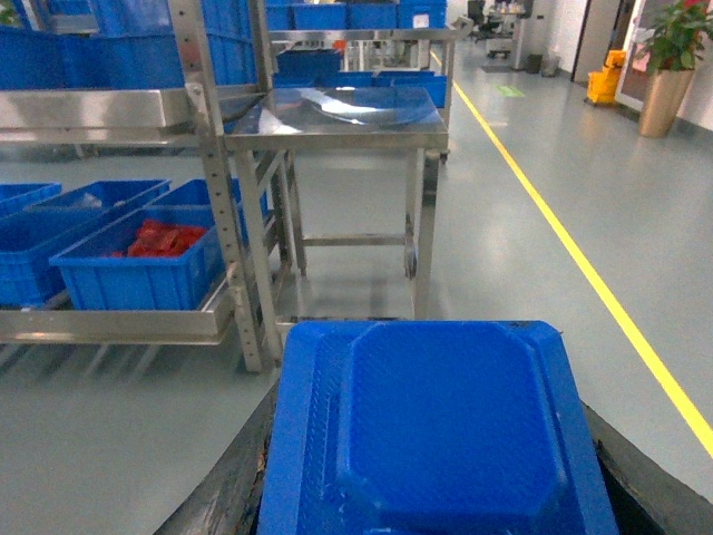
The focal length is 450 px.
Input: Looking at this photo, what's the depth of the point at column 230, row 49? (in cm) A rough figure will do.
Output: 143 centimeters
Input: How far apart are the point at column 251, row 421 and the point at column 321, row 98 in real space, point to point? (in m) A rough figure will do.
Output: 1.53 meters
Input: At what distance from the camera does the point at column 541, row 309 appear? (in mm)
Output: 1804 millimeters
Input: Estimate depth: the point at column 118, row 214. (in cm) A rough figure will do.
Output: 159 centimeters
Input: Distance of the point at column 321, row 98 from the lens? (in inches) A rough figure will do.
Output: 58 inches
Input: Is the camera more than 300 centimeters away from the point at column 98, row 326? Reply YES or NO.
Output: NO
